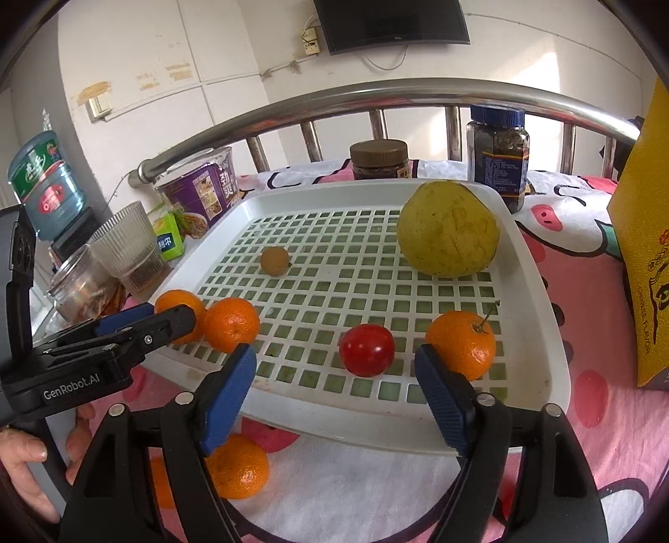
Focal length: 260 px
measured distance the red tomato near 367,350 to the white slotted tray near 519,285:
10.9 cm.
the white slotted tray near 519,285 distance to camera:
13.5 cm.
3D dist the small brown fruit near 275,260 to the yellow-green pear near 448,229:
13.7 cm.
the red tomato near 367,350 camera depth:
12.4 cm.
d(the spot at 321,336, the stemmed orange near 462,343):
8.9 cm.
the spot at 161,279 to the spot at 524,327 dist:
35.4 cm.
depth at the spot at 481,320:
11.6 cm.
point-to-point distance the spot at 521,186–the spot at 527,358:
20.5 cm.
